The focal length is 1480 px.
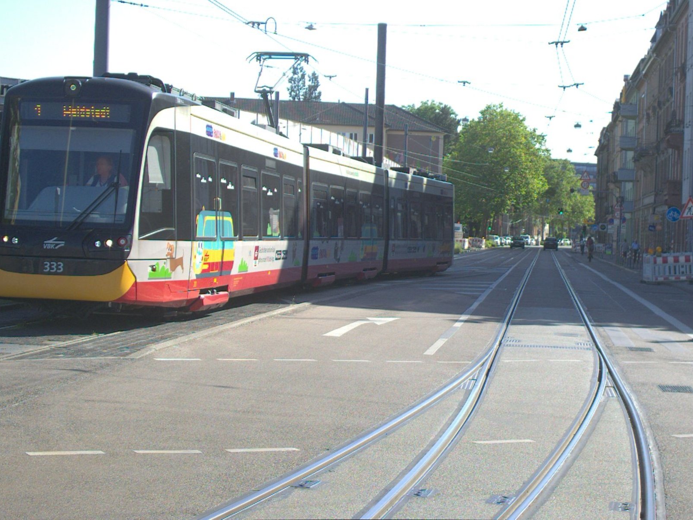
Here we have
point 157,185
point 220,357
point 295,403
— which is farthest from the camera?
point 157,185

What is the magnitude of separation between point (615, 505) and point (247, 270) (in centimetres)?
1610

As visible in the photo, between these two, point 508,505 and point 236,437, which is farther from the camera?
point 236,437

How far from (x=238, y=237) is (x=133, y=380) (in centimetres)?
932

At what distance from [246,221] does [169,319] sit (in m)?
3.08

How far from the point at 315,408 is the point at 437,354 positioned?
6.15 meters

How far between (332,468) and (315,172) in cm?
2257

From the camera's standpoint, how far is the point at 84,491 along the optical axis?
894 centimetres

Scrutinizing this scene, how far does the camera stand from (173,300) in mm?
20683

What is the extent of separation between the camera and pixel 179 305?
20939mm

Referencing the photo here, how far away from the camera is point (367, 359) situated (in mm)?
18705

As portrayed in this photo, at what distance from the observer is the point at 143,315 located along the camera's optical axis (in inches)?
816

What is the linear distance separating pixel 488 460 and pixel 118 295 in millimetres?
9791

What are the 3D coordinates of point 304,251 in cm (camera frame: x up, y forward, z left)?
(18, 3037, 86)

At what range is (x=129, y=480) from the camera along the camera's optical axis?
30.8ft

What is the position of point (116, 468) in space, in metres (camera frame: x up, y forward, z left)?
(-1.36, 9.80, 1.51)

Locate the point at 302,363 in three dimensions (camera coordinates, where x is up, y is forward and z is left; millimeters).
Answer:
(-1223, 17602, 517)

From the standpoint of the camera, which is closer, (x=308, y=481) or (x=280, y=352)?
(x=308, y=481)

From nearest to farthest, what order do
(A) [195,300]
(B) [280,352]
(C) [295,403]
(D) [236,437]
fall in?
1. (D) [236,437]
2. (C) [295,403]
3. (B) [280,352]
4. (A) [195,300]

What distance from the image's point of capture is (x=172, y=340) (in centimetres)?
2024

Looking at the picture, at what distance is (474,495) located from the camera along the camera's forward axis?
9.35 metres

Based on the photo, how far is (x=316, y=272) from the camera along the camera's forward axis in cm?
3271
